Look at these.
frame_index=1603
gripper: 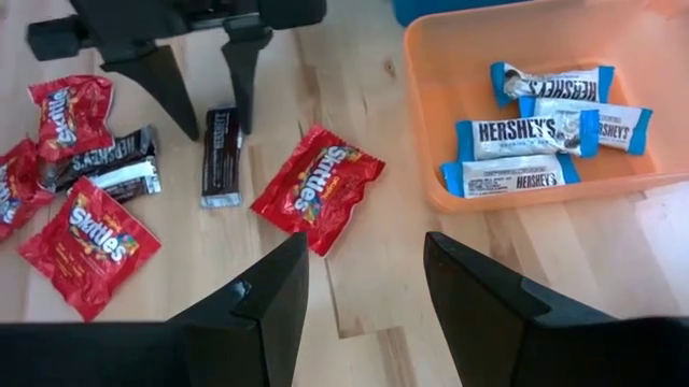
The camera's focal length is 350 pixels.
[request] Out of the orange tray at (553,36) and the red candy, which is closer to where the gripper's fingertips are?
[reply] the red candy
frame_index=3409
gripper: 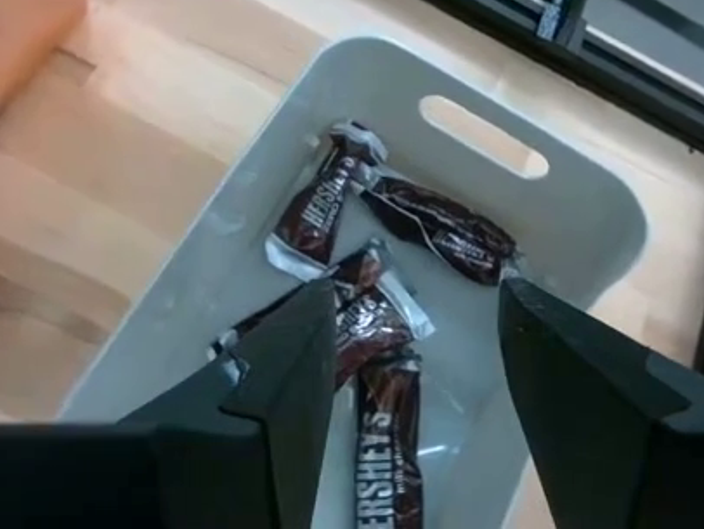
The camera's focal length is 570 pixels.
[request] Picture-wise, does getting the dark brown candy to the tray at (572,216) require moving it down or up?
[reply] up
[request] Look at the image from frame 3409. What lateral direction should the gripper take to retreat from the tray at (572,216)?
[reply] left
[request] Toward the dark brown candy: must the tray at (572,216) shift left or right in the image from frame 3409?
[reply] left
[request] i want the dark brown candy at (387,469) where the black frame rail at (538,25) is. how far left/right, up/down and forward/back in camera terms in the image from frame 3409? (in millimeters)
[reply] right by 81 mm / up by 200 mm / forward by 76 mm
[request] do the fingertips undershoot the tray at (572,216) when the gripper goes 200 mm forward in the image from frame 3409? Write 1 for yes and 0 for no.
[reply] 0
